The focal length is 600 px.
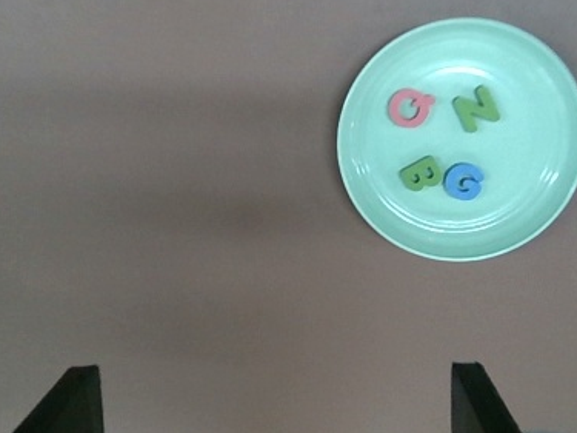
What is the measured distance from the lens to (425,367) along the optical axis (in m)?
0.56

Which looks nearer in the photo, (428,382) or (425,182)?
(425,182)

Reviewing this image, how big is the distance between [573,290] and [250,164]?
0.30 metres

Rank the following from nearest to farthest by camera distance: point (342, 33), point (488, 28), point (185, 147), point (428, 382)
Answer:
1. point (488, 28)
2. point (342, 33)
3. point (185, 147)
4. point (428, 382)

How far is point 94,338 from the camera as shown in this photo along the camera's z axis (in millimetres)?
592

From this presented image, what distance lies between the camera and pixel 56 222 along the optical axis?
0.56 metres

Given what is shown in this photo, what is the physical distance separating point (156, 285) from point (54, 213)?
0.375ft

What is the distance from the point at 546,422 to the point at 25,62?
571 mm

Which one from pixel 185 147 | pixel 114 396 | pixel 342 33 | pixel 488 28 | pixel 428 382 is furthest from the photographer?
pixel 114 396

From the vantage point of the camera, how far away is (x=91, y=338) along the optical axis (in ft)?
1.95

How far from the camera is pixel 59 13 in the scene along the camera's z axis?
502mm

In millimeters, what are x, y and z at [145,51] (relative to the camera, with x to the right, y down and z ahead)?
(-122, -141, 503)

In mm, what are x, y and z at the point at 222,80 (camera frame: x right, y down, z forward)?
(-56, -116, 502)

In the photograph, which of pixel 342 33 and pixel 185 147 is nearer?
pixel 342 33

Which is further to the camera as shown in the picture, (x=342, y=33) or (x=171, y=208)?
(x=171, y=208)

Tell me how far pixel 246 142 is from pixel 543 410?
365 millimetres

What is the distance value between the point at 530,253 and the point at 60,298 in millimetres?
433

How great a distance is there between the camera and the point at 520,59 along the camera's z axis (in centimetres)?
46.0

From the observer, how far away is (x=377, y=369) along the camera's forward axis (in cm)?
56.3

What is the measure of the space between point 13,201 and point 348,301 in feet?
1.06

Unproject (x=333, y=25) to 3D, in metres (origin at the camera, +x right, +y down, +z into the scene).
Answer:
(0.037, -0.157, 0.477)

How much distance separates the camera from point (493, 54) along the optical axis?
1.524 feet

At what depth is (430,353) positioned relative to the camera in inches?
21.70
